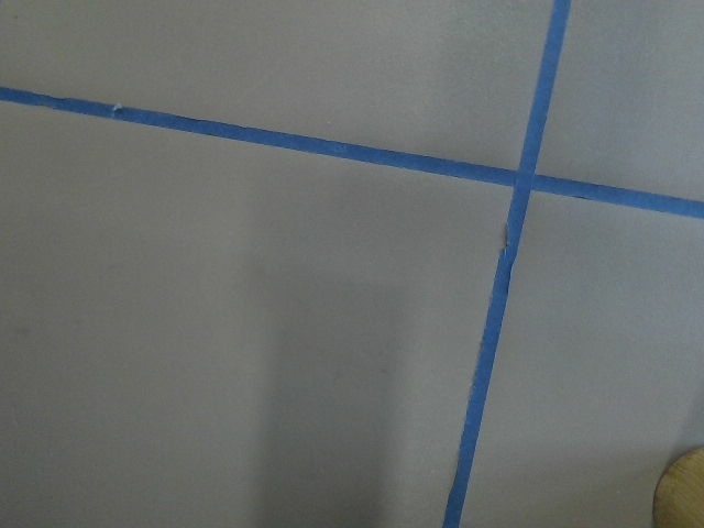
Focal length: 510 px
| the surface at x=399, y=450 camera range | 33.5 cm |
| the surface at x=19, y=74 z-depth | 37.5 cm |
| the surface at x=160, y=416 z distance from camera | 36.0 cm |
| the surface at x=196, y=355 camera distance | 35.6 cm |
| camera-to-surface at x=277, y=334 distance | 34.7 cm |
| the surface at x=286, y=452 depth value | 34.7 cm |
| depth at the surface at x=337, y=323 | 34.0 cm |
